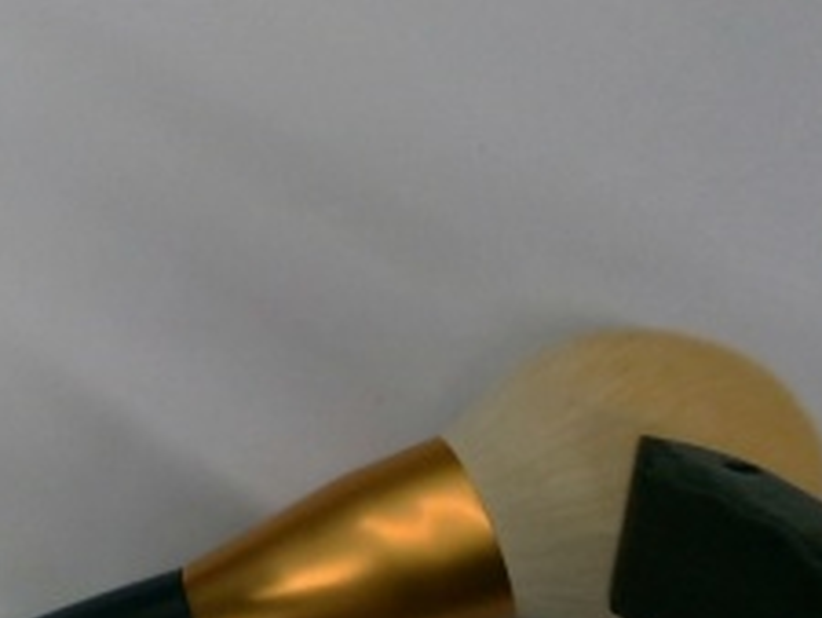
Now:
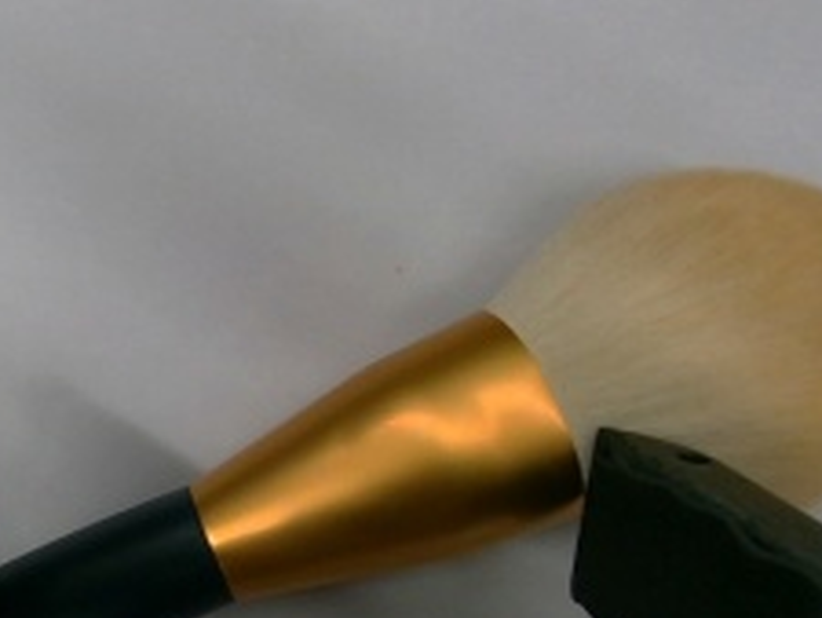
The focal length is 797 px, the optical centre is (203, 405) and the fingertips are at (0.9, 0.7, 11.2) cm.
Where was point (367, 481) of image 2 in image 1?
[329, 571]
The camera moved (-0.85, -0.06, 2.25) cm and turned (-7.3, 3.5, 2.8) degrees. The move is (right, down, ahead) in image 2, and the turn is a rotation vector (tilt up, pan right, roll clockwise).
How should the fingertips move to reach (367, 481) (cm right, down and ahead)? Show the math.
Same point in image 1: (329, 571)
Lens distortion: small
With the camera's turn undone = (329, 571) rotated by (7.3, -3.5, -2.8) degrees = (283, 461)
Disparity in x = 283 - 367 = -84 px
Pixels from centre = 283 - 203 = 80 px
Depth = (focal length × move right - pixels from centre × move ahead) / disparity = (797 × (-0.85) - 80 × 2.25) / (-84) = (-677.45 - 180) / (-84) = -857.45 / (-84) = 10.2 cm
Right of the camera = (x - centre x) × depth / focal length = (367 - 203) × 10.2 / 797 = 2.1 cm
Down from the camera = (y - centre y) × depth / focal length = (481 - 405) × 10.2 / 797 = 1.0 cm
From the fingertips = (right, down, depth) - fingertips = (2.1, 1.0, 10.2) - (0.9, 0.7, 11.2) = (1.2, 0.3, -1.0) cm
Between the fingers? yes
